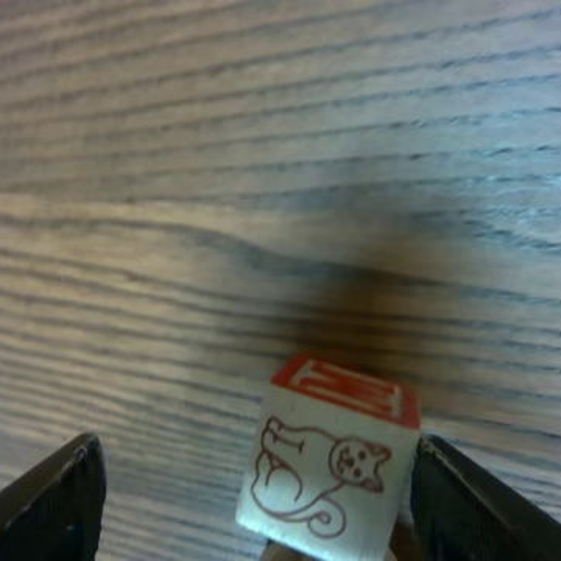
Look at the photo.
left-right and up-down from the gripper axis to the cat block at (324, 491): right: 1.3 centimetres; down: 0.5 centimetres
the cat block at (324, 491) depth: 9.6 centimetres
